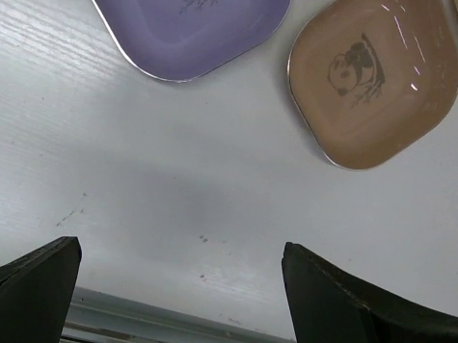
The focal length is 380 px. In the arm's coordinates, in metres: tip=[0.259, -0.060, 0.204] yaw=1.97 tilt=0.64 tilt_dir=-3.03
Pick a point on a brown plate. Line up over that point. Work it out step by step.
Brown plate: pixel (374, 67)
Where the gripper would land: (142, 165)
Gap right in the image ≈ 0.212 m
Gap up in the image ≈ 0.086 m
Image right, in the arm's axes = (cos(yaw), sin(yaw)) = (cos(1.97), sin(1.97)) = (-0.389, 0.921)
Image up, in the arm's axes = (-sin(yaw), cos(yaw)) = (-0.921, -0.389)
Move = gap right × image right + gap up × image up = 0.212 × (-0.389, 0.921) + 0.086 × (-0.921, -0.389) = (-0.162, 0.162) m
Target = tip + move = (0.259, -0.060) + (-0.162, 0.162) = (0.097, 0.102) m
Length of the move = √((-0.162)² + 0.162²) = 0.229 m
Lined up before the move (within 0.02 m)? 0.229 ≥ 0.02, so no
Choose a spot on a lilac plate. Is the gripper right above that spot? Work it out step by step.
Lilac plate: pixel (179, 23)
Where the gripper would land: (142, 165)
Gap right in the image ≈ 0.032 m
Gap up in the image ≈ 0.115 m
Image right, in the arm's axes = (cos(yaw), sin(yaw)) = (cos(1.97), sin(1.97)) = (-0.389, 0.921)
Image up, in the arm's axes = (-sin(yaw), cos(yaw)) = (-0.921, -0.389)
Move = gap right × image right + gap up × image up = 0.032 × (-0.389, 0.921) + 0.115 × (-0.921, -0.389) = (-0.118, -0.015) m
Target = tip + move = (0.259, -0.060) + (-0.118, -0.015) = (0.141, -0.075) m
Length of the move = √((-0.118)² + (-0.015)²) = 0.119 m
Lined up (within 0.02 m)? 0.119 ≥ 0.02, so no
